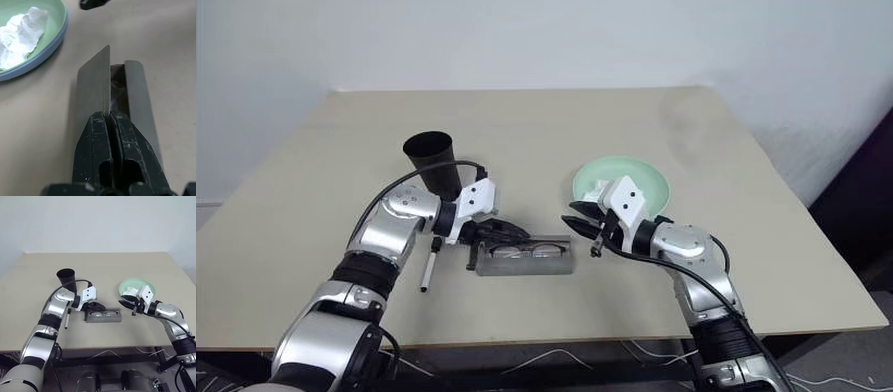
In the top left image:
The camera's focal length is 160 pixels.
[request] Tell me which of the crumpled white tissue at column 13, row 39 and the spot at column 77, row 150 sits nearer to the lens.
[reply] the spot at column 77, row 150
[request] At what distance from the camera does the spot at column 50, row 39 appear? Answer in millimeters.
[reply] 228 mm
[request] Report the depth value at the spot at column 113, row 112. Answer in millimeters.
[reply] 92 mm
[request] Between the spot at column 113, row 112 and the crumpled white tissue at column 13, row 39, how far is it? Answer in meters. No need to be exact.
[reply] 0.21 m
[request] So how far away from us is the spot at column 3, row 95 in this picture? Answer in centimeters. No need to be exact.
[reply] 20 cm
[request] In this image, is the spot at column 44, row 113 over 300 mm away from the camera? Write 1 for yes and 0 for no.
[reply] 0
